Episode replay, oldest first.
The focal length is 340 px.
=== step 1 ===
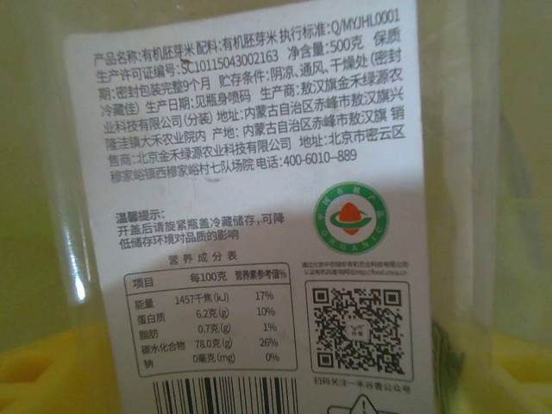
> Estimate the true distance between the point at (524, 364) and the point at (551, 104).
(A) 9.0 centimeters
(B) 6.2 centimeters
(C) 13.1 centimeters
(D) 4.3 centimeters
A
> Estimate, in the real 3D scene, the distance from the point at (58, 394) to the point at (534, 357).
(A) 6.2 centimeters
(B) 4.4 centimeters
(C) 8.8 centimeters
C
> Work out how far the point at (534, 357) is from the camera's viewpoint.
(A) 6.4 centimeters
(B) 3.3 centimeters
A
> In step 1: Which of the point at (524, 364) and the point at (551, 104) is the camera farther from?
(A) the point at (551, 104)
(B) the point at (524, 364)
A
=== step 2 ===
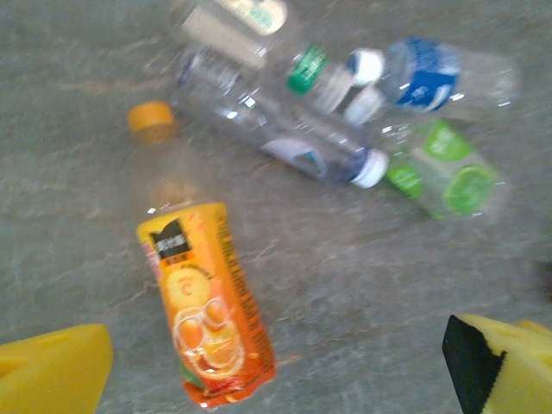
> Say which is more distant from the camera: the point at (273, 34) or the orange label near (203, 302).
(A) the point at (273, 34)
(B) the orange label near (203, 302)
A
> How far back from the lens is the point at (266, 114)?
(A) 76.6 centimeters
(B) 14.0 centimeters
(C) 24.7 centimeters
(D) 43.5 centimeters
C
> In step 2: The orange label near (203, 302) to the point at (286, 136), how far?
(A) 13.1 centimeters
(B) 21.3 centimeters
A
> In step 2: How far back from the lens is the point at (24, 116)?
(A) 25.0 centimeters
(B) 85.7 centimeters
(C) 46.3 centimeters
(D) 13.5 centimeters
A
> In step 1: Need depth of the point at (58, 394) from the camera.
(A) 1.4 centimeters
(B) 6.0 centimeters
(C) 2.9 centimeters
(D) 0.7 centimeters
B
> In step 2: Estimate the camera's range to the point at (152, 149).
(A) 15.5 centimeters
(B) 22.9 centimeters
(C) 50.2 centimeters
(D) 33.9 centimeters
B
